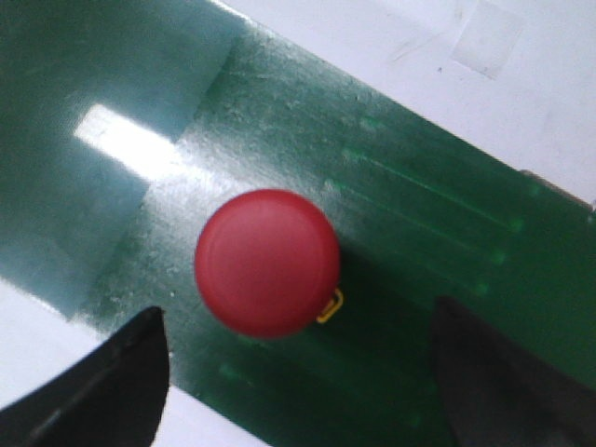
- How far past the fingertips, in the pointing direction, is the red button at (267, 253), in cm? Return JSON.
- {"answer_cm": 1.3}
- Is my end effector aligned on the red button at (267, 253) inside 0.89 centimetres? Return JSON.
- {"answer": false}
